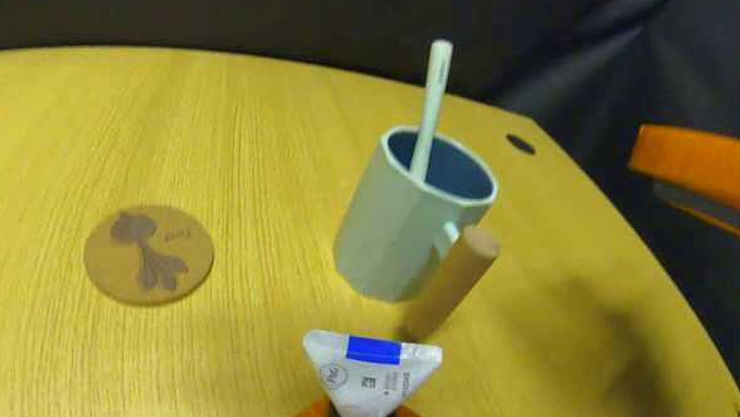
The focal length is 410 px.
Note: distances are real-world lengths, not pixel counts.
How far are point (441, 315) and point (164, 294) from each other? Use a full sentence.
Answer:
The distance separating point (441, 315) and point (164, 294) is roughly 15.2 cm.
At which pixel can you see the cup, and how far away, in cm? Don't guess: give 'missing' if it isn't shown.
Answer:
(412, 218), 20.9 cm
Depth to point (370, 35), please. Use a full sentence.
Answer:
From the lens, point (370, 35) is about 54.7 cm away.
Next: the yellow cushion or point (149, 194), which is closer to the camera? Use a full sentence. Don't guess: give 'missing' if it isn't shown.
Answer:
missing
